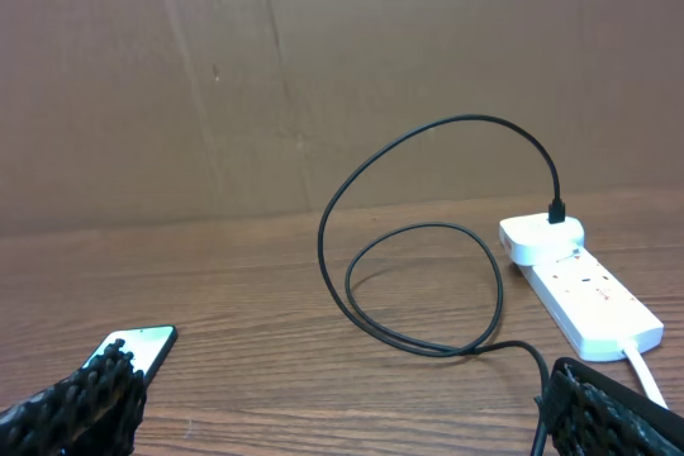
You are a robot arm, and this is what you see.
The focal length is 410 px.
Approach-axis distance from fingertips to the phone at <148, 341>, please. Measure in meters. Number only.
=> 0.243
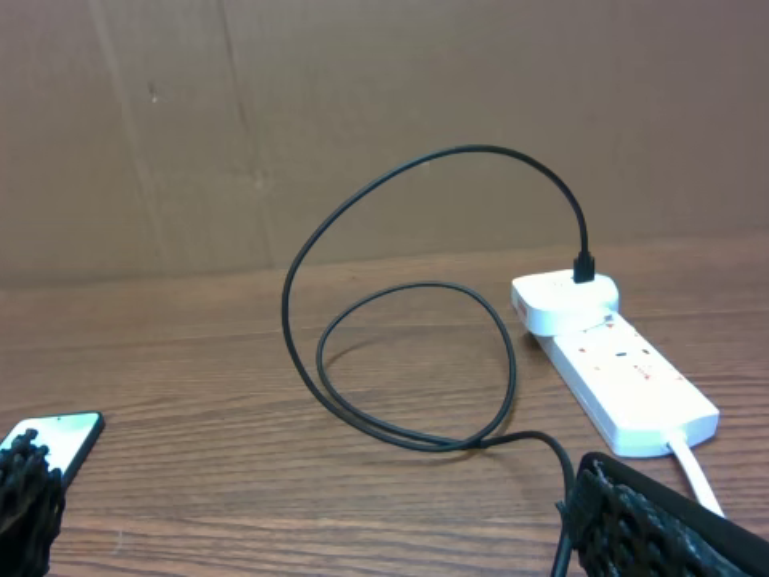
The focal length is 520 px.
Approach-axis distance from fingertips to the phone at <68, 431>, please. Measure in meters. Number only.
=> 0.243
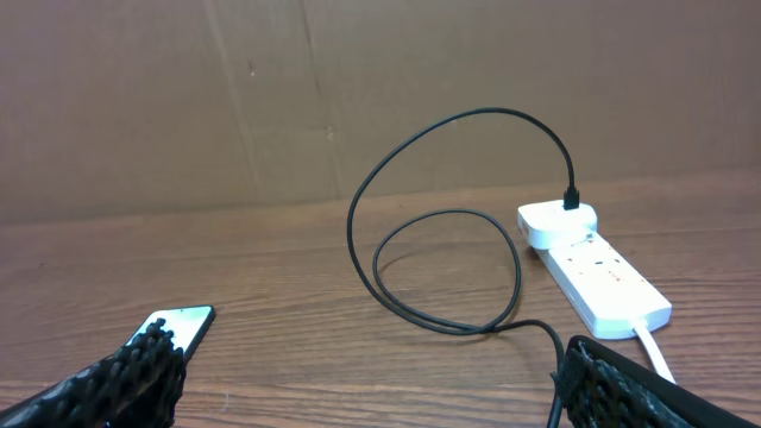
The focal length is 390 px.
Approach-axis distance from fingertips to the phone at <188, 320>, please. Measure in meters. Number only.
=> 0.244
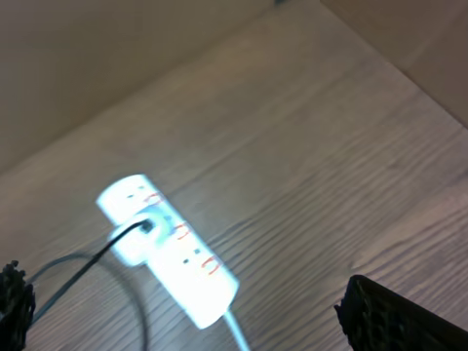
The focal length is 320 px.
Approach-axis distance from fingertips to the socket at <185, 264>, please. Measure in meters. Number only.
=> 0.223
